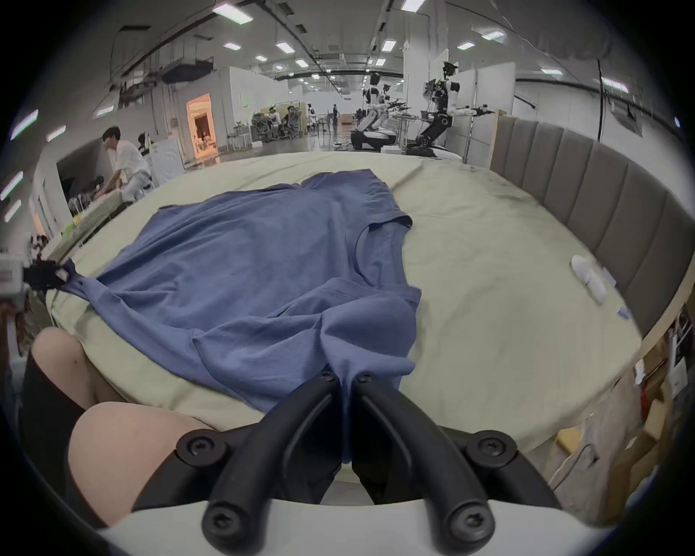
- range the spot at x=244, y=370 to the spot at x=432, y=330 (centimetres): 17
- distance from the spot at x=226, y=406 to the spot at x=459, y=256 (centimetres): 33
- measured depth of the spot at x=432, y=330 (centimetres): 19
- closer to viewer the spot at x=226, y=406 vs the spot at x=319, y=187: spot at x=226, y=406
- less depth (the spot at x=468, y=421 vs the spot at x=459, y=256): spot at x=468, y=421
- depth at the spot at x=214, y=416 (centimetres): 12
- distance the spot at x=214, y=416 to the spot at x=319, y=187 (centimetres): 45
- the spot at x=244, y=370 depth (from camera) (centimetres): 13
